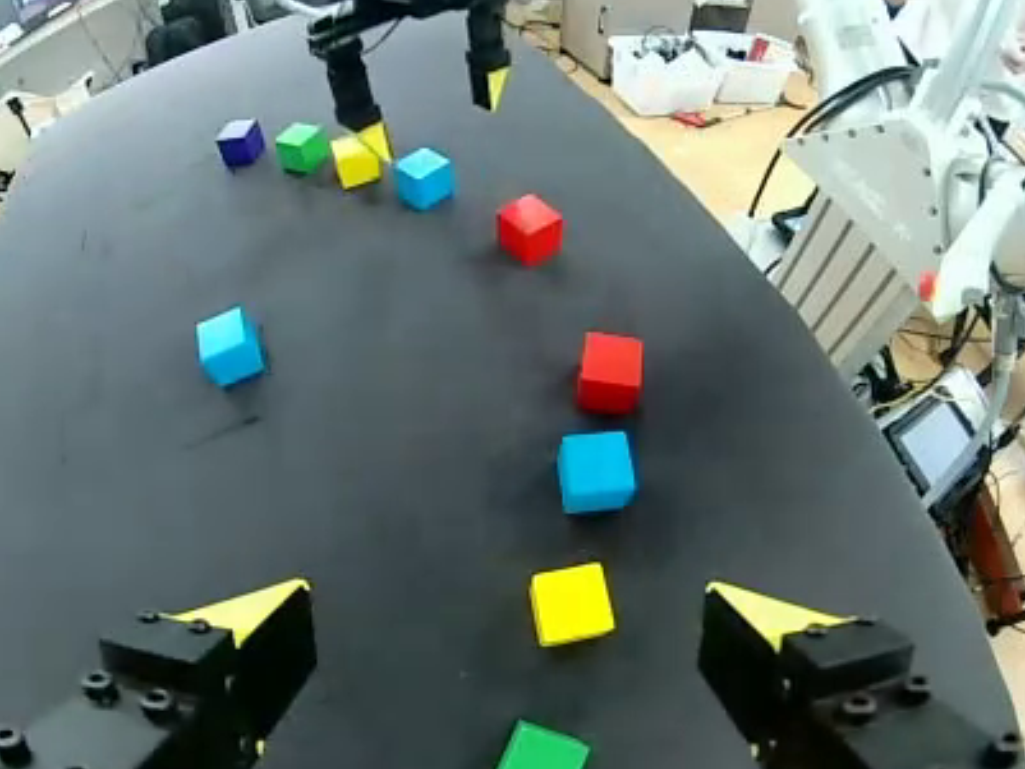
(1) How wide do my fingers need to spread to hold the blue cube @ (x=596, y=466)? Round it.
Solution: Around 0.03 metres across.
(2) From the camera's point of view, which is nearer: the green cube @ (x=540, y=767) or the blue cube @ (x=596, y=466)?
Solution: It's the green cube.
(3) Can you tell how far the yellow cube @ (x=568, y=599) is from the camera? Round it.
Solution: It's about 0.21 metres away.
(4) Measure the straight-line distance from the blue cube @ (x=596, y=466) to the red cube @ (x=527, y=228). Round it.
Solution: It comes to 0.16 metres.
